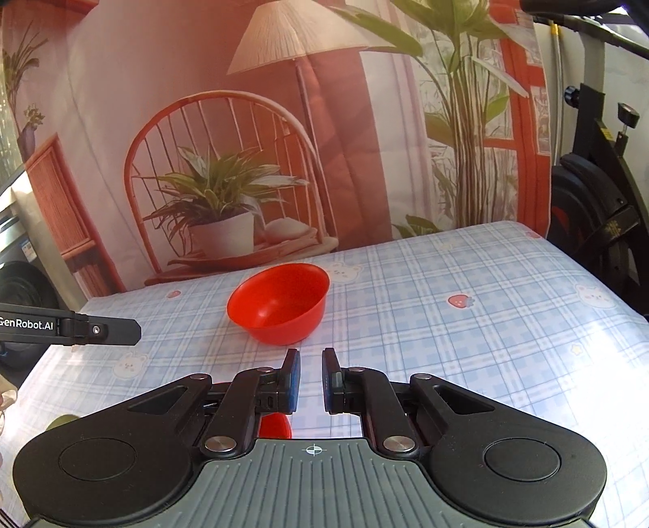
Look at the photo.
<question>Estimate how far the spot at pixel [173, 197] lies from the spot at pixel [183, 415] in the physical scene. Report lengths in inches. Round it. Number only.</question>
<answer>23</answer>
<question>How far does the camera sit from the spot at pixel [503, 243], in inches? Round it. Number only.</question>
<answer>15</answer>
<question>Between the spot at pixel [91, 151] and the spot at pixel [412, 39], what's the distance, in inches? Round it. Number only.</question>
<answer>27</answer>
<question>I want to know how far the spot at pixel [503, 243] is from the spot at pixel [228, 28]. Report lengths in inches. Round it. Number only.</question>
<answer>23</answer>
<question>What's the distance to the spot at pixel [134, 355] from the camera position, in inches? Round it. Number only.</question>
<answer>15</answer>
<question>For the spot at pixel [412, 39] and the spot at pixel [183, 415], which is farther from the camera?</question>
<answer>spot at pixel [412, 39]</answer>
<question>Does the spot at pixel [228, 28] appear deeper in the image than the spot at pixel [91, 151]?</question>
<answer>no</answer>
